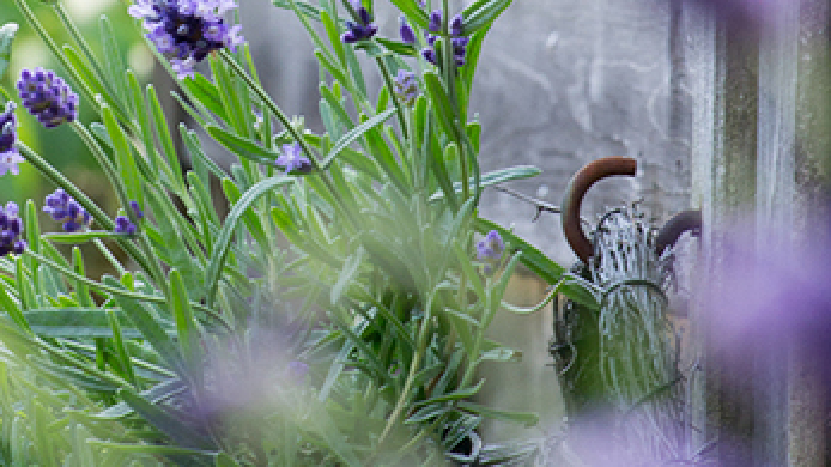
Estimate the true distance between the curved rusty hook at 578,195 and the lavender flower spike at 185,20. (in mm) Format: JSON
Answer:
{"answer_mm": 193}
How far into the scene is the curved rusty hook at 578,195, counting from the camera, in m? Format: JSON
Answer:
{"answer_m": 0.936}
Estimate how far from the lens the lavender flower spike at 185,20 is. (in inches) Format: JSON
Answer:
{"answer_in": 32.8}
